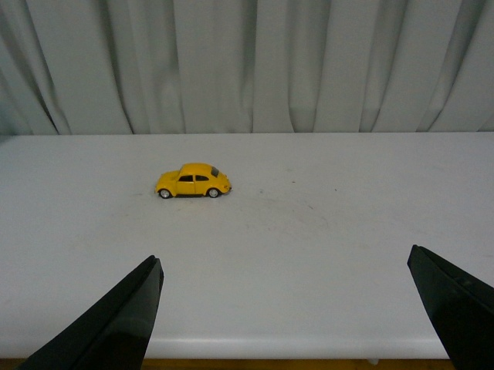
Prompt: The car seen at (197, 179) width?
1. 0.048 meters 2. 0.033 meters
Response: 1

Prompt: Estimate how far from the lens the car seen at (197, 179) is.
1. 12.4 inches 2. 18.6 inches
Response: 2

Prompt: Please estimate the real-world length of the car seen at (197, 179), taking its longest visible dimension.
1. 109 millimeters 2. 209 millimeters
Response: 1

